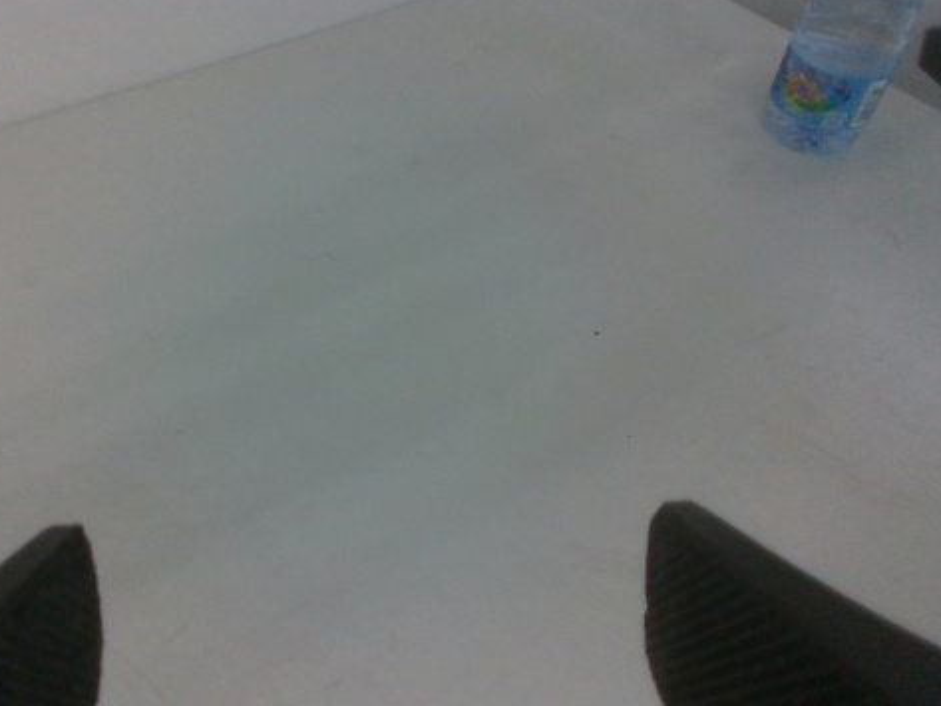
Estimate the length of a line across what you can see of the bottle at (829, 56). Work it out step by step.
Actual size ≈ 6.2 cm
Endpoints: (790, 40), (889, 82)
Apparent size = √((889 - 790)² + (82 - 40)²) = 108 px
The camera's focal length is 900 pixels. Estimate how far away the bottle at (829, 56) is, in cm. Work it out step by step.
Distance from the camera = focal length · actual size / apparent size = 900 · 6.2 / 108 = 51.7 cm
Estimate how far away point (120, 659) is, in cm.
35.8
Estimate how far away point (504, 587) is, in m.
0.381
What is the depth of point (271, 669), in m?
0.356
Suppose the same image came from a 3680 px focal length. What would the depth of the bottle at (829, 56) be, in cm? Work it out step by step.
Distance from the camera = focal length · actual size / apparent size = 3680 · 6.2 / 108 = 211.3 cm
